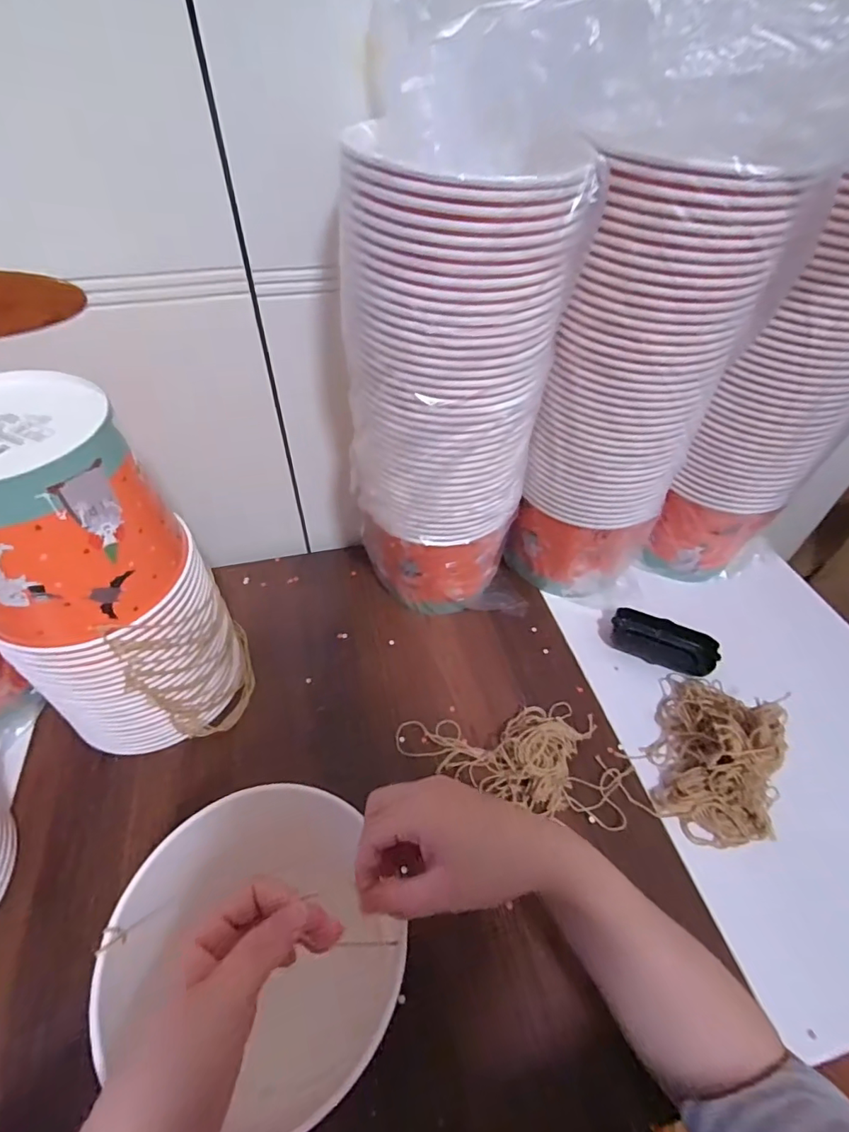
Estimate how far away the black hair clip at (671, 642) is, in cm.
57.4
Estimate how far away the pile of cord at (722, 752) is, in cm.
46.3
